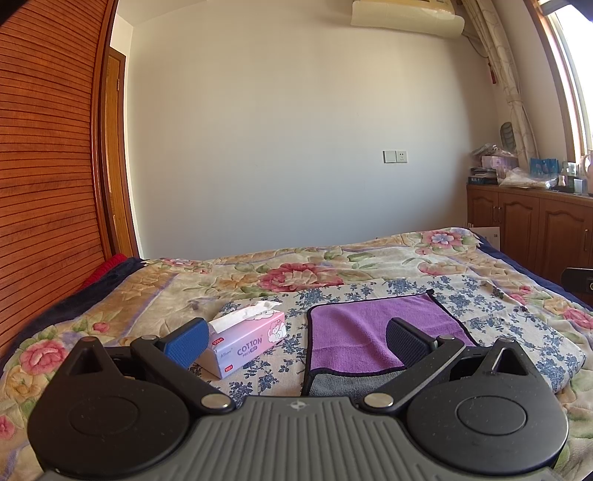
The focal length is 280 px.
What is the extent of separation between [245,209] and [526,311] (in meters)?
1.756

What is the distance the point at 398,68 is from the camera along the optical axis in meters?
1.605

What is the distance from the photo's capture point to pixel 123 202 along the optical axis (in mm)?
1742

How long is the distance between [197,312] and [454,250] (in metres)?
0.962

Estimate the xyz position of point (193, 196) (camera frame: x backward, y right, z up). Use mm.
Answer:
(-1867, -763, 435)

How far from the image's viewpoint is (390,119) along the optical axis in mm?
1722

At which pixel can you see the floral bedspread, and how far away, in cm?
(296, 273), 94.2 cm

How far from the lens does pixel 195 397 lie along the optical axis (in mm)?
60

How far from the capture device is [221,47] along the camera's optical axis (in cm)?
155.8

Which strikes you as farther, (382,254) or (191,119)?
(191,119)

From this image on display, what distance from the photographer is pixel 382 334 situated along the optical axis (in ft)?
1.560

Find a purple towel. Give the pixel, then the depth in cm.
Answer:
(355, 333), 48.4 cm

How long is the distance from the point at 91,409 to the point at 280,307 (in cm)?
61.3

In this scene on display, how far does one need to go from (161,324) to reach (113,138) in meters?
1.739

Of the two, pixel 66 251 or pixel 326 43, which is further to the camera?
pixel 326 43

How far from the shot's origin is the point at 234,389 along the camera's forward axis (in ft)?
1.205

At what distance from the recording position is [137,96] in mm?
1634

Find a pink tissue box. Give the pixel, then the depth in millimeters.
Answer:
[248, 340], 429 millimeters

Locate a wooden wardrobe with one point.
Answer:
(44,166)

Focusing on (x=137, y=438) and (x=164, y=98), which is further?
(x=164, y=98)

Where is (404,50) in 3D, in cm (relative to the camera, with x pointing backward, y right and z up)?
(-155.7, 81.0, 158.2)
